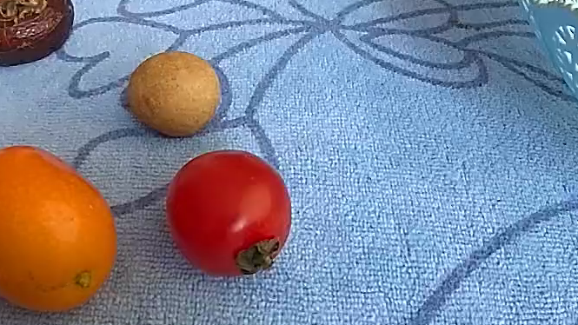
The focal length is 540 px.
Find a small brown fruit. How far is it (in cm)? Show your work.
Pixel: (171, 92)
Edges: (158, 131), (189, 53)
Size in the image = √((189 − 158)² + (131 − 53)²) = 84 px
Actual size ≈ 2.4 cm
Distance = focal length × actual size ÷ size in the image = 540 × 2.4 ÷ 84 = 15.4 cm
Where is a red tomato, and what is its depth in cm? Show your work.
Pixel: (224, 206)
Edges: (228, 151), (228, 275)
Size in the image = 275 − 151 = 124 px
Actual size ≈ 2.8 cm
Distance = focal length × actual size ÷ size in the image = 540 × 2.8 ÷ 124 = 12.2 cm
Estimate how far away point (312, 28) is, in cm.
18.8
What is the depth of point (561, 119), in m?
0.162
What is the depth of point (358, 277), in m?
0.128
